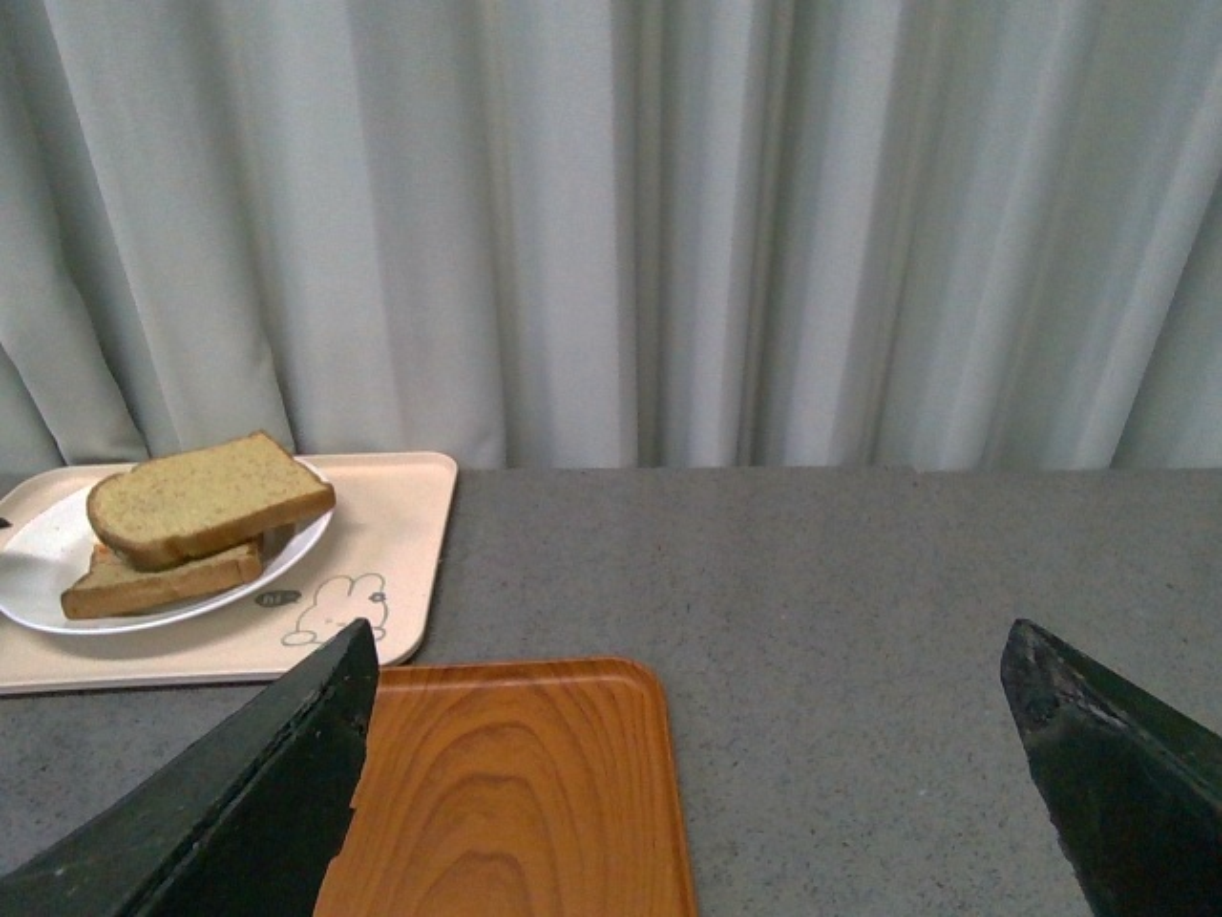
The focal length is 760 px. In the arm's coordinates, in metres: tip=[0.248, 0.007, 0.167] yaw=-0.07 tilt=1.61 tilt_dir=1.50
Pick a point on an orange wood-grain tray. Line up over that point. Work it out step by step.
Orange wood-grain tray: pixel (520, 788)
Where the gripper would land: below the image
Offset right in the image: about -0.064 m
Offset up in the image: about 0.201 m
Image right, in the arm's axes = (cos(yaw), sin(yaw)) = (cos(-0.07), sin(-0.07)) = (0.998, -0.070)
Image up, in the arm's axes = (-sin(yaw), cos(yaw)) = (0.070, 0.998)
Move = offset right * image right + offset up * image up = -0.064 * (0.998, -0.070) + 0.201 * (0.070, 0.998) = (-0.050, 0.205) m
New position = tip + move = (0.248, 0.007) + (-0.050, 0.205) = (0.198, 0.212) m
Distance to move = sqrt((-0.050)^2 + 0.205^2) = 0.211 m
Lined up before moving (within 0.02 m)? 0.211 >= 0.02, so no
